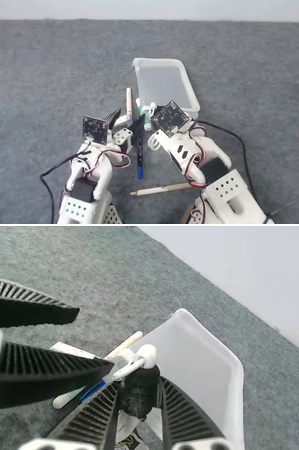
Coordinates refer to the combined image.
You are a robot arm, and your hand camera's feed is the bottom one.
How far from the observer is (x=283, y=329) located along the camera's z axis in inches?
15.87

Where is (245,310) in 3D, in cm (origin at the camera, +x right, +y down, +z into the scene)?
(17.9, -5.5, 41.6)

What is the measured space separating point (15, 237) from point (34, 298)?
1.021ft

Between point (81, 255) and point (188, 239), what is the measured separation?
216 mm

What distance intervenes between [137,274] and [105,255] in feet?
0.23

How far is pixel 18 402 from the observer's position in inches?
3.58

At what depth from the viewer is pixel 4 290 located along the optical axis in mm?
122

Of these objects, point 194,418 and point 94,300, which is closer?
point 194,418

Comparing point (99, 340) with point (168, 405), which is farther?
point (99, 340)

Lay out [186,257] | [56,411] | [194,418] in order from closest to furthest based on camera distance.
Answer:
[194,418] < [56,411] < [186,257]

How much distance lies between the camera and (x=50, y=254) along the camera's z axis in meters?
0.35

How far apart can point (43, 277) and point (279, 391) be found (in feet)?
1.29

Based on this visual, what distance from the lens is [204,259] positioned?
1.435 ft

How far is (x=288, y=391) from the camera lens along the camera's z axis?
1.055 ft

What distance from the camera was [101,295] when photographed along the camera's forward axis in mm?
331

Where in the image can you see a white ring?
(135, 361)

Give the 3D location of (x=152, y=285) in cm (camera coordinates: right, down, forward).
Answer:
(-0.2, -9.4, 38.1)

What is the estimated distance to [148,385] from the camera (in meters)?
0.12
